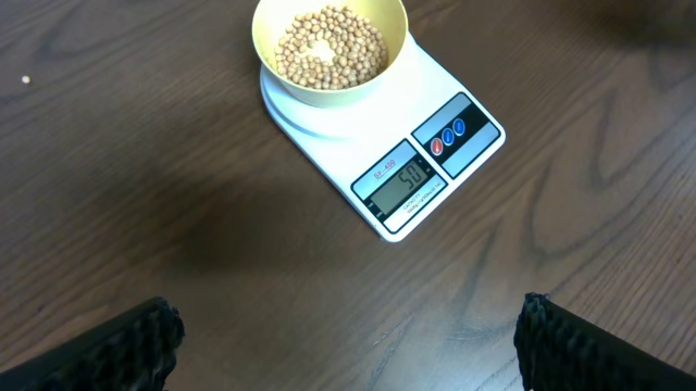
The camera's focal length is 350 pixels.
So how far away from us is point (335,68) in this picture, in inches? ~11.6 inches
Tell me by how much point (50,22) is farther from the camera than point (116,213). Measure in inches. ~2.3 inches
distance from camera to point (591,68), in inches? ~14.4 inches
What's the camera's distance to point (603,16), in inches? ~15.2 inches
Give me the range from the camera to point (230,99). Measure in inches. ~13.4 inches
What depth does the camera see point (220,34) at, in inches? ~14.3 inches
Straight-line distance, point (230,99) to point (591,68), in inches? ~14.6 inches
